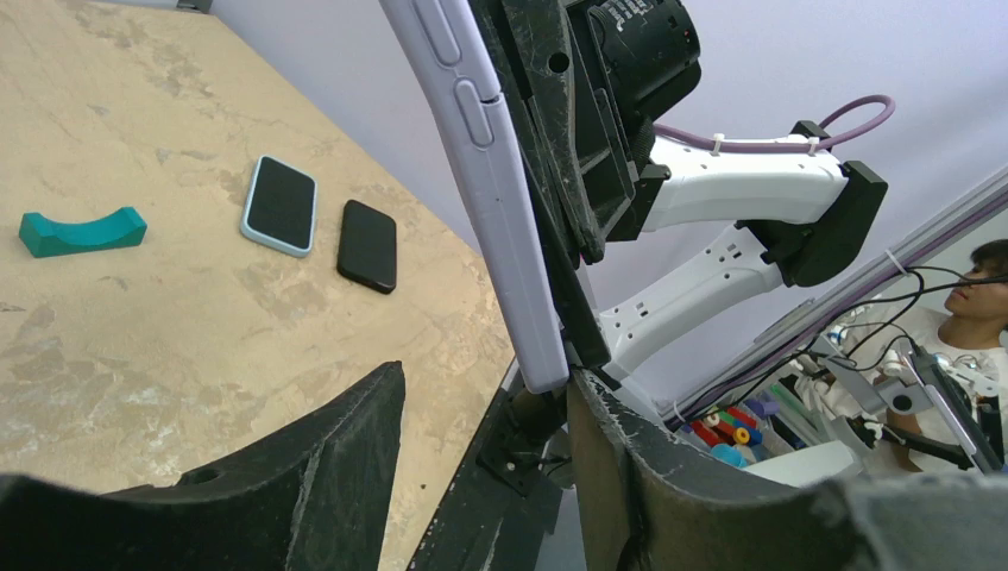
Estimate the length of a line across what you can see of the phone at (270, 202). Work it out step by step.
Real span ≈ 7.3 cm
Edge pixels: (248, 197), (313, 214)
Span in pixels = √((313 − 248)² + (214 − 197)²) = 67 px
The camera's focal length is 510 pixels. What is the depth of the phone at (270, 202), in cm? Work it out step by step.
Distance from the camera = focal length × real span ÷ span in pixels = 510 × 7.3 ÷ 67 = 55.6 cm
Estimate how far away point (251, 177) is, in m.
0.605
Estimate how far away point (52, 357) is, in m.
0.349
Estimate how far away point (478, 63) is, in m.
0.082
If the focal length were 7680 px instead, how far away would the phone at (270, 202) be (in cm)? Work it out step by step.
Distance from the camera = focal length × real span ÷ span in pixels = 7680 × 7.3 ÷ 67 = 836.8 cm
